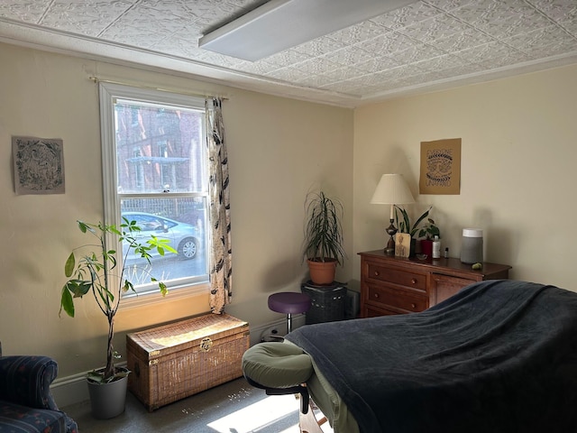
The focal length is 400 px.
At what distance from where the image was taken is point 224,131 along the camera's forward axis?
344 centimetres

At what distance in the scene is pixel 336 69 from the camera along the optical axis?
3.08 metres

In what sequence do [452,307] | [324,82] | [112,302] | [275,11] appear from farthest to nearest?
[324,82], [112,302], [452,307], [275,11]

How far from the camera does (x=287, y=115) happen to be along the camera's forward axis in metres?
3.95

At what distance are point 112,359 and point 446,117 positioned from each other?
336 centimetres

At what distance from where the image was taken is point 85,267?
2.82 metres

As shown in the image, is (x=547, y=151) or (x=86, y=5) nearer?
(x=86, y=5)

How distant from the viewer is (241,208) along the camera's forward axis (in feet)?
12.0

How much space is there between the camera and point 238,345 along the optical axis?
3.18 metres

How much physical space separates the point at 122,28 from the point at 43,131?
2.96 feet

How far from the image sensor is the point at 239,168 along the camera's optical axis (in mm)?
3611

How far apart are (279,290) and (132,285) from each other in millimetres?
1546

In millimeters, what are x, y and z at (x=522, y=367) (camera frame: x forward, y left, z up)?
(1831, -1059, -683)

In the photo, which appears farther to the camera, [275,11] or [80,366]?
[80,366]

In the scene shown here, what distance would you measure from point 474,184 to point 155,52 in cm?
277

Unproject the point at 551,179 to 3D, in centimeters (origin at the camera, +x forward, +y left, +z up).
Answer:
(308, -200, 28)

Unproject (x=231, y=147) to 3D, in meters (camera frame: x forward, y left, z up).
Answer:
(3.55, 0.50, 0.60)

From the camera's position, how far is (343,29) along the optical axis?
2.26m

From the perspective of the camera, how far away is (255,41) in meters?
2.33

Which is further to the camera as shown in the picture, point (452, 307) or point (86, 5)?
point (452, 307)

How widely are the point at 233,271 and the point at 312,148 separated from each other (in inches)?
59.0

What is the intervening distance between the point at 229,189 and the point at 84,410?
1.93 m

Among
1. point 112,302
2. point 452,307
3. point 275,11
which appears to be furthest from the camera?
point 112,302
